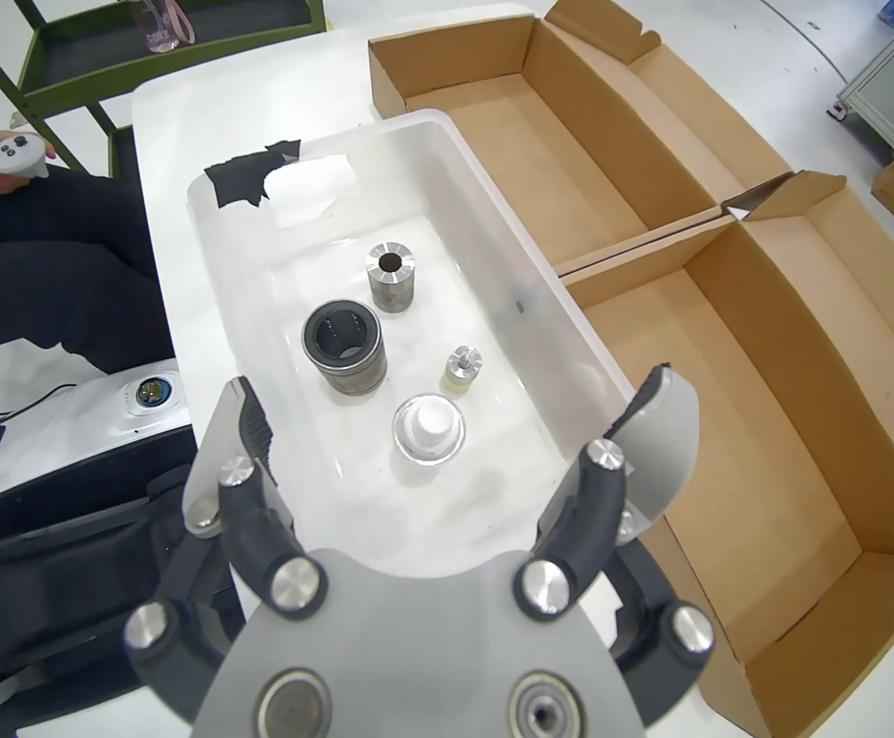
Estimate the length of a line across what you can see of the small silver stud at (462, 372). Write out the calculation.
Actual span ≈ 2.4 cm
Opposite edges: (445, 363), (474, 379)
Span in the image = √((474 - 445)² + (379 - 363)²) = 33 px
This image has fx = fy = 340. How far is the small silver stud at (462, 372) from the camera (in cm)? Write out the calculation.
Depth = focal length · actual span / span in the image = 340 · 2.4 / 33 = 24.7 cm
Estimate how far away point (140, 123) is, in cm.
36.8
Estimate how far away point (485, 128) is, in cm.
37.9
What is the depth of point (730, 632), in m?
0.22
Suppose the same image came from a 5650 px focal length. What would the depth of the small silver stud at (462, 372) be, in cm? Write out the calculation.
Depth = focal length · actual span / span in the image = 5650 · 2.4 / 33 = 410.9 cm
